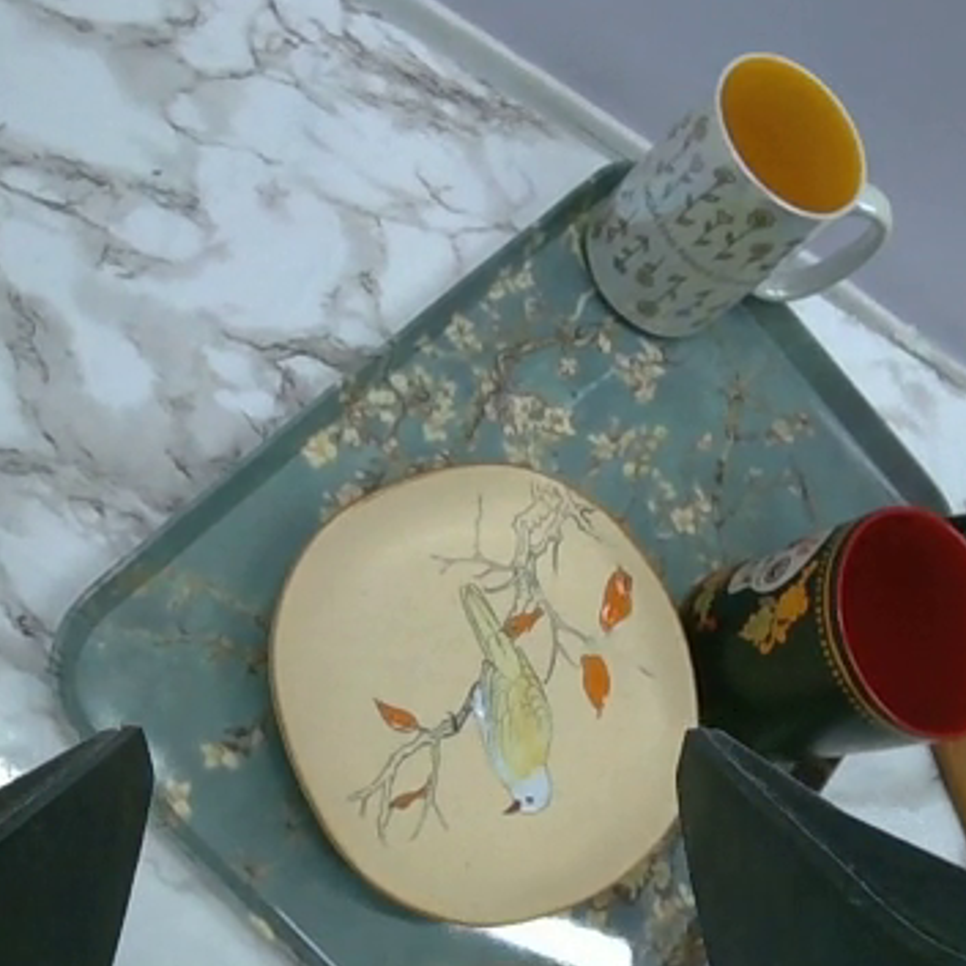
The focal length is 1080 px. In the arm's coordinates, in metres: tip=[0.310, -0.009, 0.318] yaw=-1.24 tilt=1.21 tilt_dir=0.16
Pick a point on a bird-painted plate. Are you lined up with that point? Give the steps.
Bird-painted plate: at (488, 704)
Where the gripper would land if lowered vertically: (113, 882)
Error right in the image ≈ 0.152 m
Error up in the image ≈ 0.080 m
Image right, in the arm's axes = (cos(yaw), sin(yaw)) = (cos(-1.24), sin(-1.24)) = (0.325, -0.946)
Image up, in the arm's axes = (-sin(yaw), cos(yaw)) = (0.946, 0.325)
Move = error right × image right + error up × image up = 0.152 × (0.325, -0.946) + 0.080 × (0.946, 0.325) = (0.125, -0.118) m
Goal = tip + move = (0.310, -0.009) + (0.125, -0.118) = (0.435, -0.127) m
Distance to move = √(0.125² + (-0.118)²) = 0.172 m
Lined up (within 0.02 m)? 0.172 ≥ 0.02, so no
